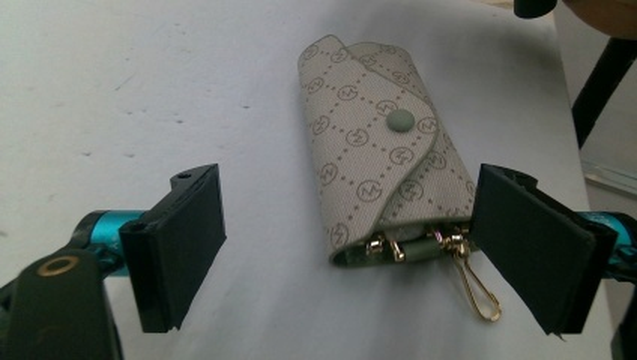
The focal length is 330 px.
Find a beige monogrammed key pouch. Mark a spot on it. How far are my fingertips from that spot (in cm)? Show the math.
Where the fingertips would meet: pixel (348, 198), depth ≈ 11.2 cm
Beige monogrammed key pouch: pixel (371, 159), depth ≈ 13.8 cm
Ahead = object depth - fingertip depth = 13.8 - 11.2 = 2.6 cm
Right of the fingertips ≈ 1.3 cm
Down from the fingertips ≈ -1.5 cm
Straight-line distance = sqrt(ahead^2 + right^2 + down^2) = sqrt(2.6^2 + 1.3^2 + (-1.5)^2) = 3.3 cm
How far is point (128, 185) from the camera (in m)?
0.149
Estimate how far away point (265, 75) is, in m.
0.207
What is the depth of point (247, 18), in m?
0.250
